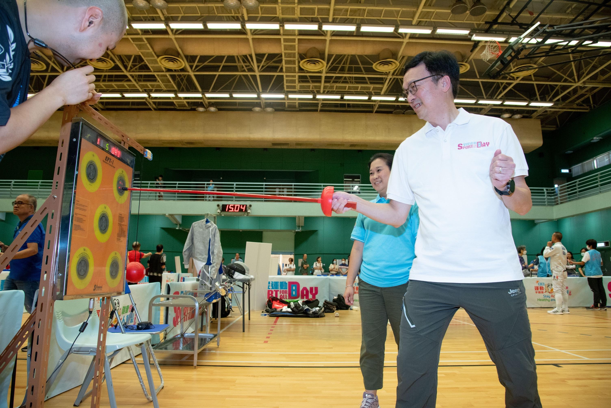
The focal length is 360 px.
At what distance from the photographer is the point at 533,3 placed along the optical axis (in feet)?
37.7

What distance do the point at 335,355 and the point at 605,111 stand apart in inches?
671

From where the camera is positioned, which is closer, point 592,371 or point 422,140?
point 422,140

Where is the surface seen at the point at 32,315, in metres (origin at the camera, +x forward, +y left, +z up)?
(1.70, 1.27, -0.52)

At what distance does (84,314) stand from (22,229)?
160 cm

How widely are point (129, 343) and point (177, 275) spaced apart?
5.47 meters

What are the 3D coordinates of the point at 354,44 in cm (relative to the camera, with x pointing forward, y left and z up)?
(1198, -161, 523)

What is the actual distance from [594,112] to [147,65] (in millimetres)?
18819

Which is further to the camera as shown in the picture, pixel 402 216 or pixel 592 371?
pixel 592 371

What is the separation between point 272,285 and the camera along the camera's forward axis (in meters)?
9.48

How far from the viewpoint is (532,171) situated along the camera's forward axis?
18641 mm

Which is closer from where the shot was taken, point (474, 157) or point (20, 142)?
point (20, 142)

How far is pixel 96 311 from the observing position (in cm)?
322

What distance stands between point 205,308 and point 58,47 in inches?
176

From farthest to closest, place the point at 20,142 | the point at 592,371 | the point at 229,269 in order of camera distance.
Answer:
1. the point at 229,269
2. the point at 592,371
3. the point at 20,142

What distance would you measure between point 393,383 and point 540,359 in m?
2.11

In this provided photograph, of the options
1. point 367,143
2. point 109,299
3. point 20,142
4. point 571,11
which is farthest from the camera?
point 367,143

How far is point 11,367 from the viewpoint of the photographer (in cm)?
217

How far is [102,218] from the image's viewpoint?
2057 millimetres

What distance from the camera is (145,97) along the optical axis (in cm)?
1534

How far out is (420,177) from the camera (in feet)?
5.14

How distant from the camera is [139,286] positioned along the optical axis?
4.12 meters

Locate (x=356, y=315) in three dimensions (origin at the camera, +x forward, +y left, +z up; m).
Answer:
(8.36, -1.16, -2.55)
